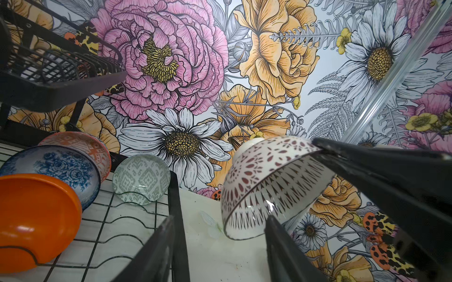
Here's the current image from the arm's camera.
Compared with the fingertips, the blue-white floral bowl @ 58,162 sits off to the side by 27.5 cm to the left.
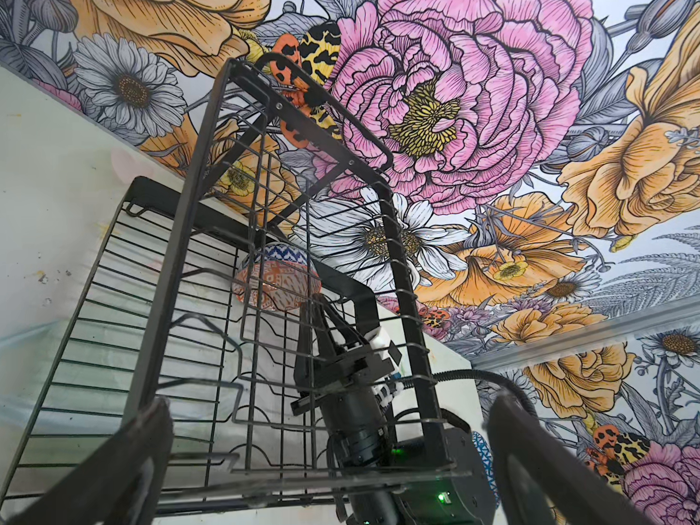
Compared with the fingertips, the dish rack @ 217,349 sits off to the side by 13.9 cm to the left.
